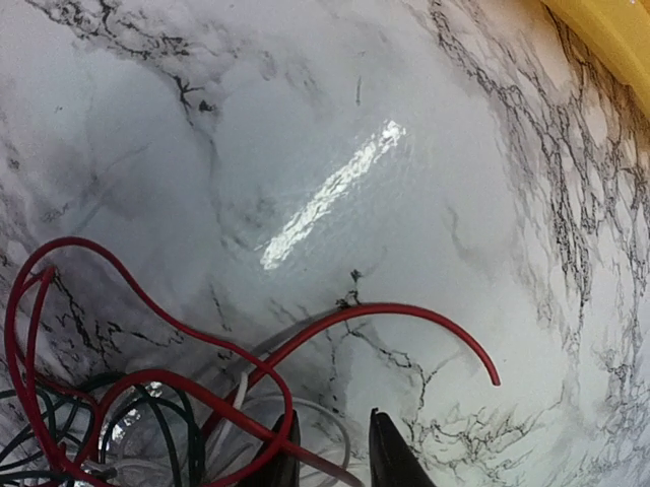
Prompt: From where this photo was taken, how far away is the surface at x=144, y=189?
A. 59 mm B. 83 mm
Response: B.

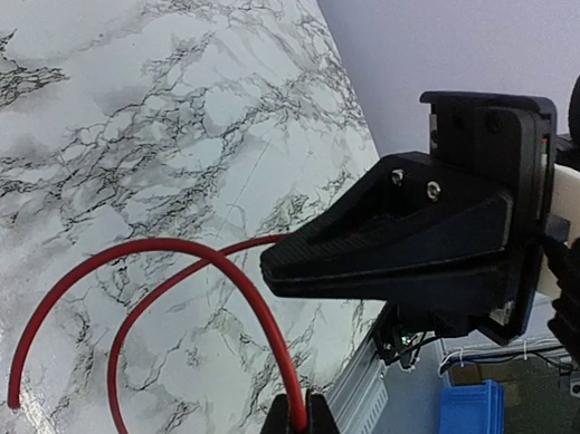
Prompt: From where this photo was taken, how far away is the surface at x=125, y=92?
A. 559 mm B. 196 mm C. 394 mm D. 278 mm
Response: D.

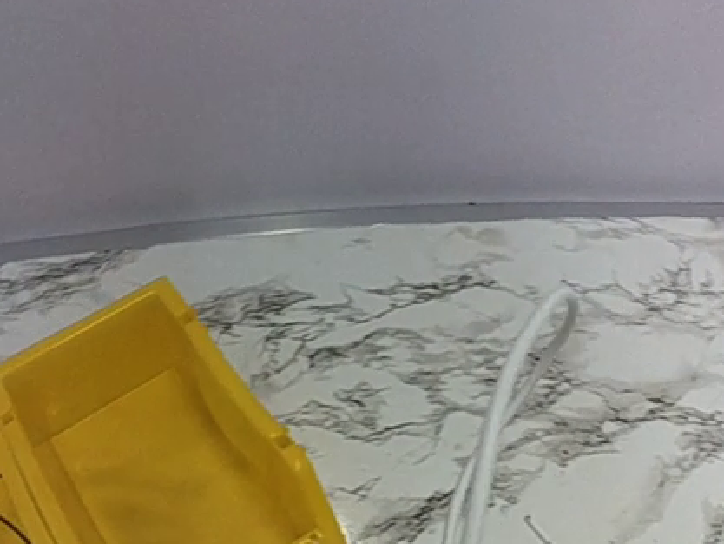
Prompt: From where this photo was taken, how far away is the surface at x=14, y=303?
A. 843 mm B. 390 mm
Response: B.

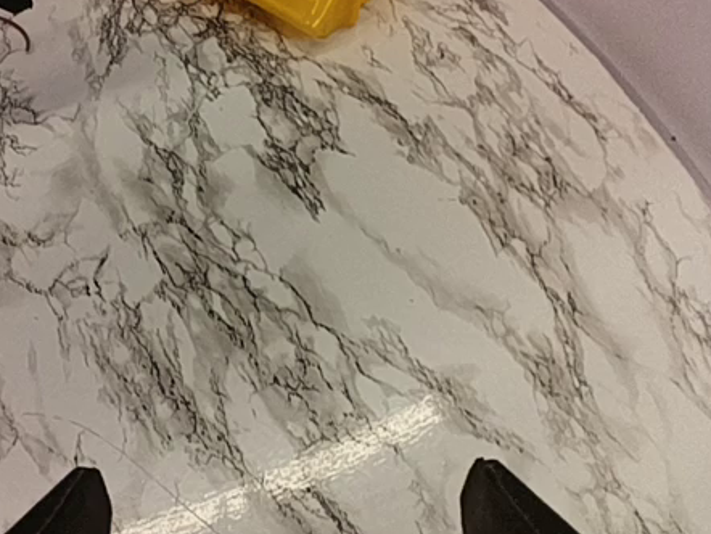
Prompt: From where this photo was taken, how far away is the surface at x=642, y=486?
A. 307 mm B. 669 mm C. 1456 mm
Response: A.

